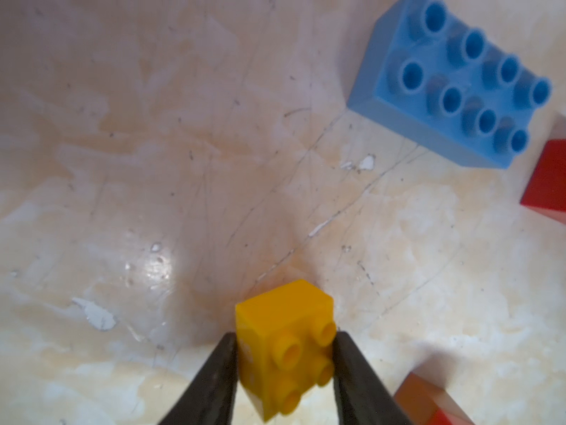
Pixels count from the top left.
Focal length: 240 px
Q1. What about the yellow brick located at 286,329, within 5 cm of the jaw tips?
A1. Yes.

